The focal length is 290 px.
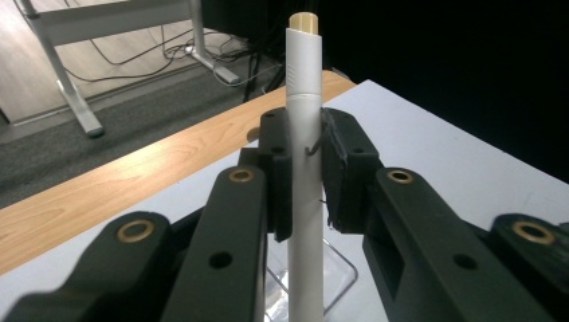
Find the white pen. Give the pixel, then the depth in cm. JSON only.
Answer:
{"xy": [305, 134], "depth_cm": 10.5}

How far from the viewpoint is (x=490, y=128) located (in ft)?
2.729

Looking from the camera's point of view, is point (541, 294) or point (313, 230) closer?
point (541, 294)

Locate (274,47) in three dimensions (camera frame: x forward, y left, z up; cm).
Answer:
(178.9, 6.2, 69.8)

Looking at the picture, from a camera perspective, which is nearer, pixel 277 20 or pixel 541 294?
pixel 541 294

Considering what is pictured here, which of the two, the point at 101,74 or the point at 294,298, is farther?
the point at 101,74

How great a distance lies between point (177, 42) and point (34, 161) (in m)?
1.179

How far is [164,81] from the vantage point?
1.647 metres

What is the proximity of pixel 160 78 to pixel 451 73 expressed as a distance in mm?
1465

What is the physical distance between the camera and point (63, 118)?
1.341 m

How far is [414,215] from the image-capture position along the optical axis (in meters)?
0.065

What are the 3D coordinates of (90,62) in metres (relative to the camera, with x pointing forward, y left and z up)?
(1.701, 1.142, 0.582)

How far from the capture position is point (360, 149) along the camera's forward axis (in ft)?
0.281

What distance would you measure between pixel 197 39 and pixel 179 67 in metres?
0.201

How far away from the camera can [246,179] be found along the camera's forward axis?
0.260 ft

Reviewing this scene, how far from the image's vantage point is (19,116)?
4.342ft

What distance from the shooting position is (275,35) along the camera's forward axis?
5.623 ft

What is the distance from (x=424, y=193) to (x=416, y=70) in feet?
3.384
